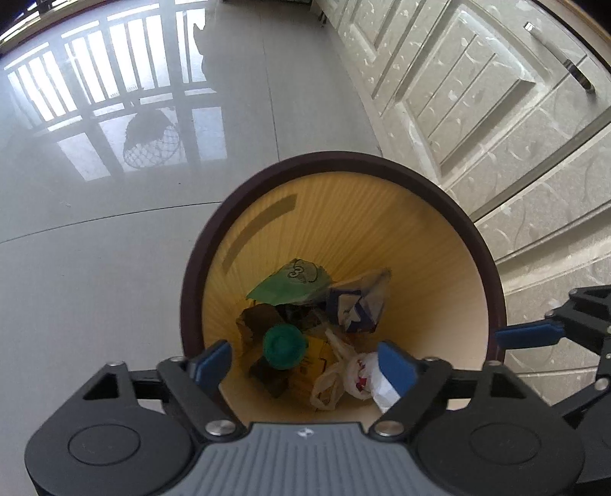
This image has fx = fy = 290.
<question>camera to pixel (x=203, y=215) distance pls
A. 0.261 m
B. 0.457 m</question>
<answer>B.</answer>
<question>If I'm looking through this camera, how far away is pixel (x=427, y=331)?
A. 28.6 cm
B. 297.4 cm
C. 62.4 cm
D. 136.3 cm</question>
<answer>A.</answer>
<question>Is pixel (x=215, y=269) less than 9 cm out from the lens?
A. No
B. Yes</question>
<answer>A.</answer>
